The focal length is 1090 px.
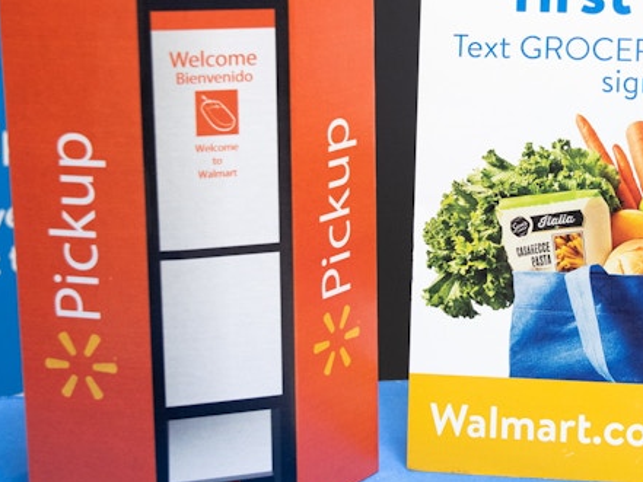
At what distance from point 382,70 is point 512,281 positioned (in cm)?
36

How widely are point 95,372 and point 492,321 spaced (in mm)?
282

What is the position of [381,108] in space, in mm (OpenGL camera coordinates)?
(59, 132, -1082)

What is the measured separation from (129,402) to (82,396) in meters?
0.03

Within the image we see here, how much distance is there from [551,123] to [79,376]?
1.22 ft

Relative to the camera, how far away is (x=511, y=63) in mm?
795

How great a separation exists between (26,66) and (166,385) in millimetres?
218

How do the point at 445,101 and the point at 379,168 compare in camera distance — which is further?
the point at 379,168

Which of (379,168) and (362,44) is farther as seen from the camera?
(379,168)

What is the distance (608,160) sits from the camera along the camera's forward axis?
2.55 feet

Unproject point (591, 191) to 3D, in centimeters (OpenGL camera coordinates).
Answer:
(20, 4, -77)

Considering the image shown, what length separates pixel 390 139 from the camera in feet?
3.57

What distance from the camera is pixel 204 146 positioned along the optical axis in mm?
691

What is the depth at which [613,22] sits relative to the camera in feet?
2.55

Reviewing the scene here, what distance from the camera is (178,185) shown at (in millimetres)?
691

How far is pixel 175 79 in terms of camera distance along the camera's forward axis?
676 mm

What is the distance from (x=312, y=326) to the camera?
0.74 m

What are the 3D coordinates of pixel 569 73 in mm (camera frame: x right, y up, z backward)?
(182, 124, -786)

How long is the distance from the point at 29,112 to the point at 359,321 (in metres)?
0.26

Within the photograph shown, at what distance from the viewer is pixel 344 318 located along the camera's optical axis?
0.77 meters

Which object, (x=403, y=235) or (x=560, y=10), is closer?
(x=560, y=10)
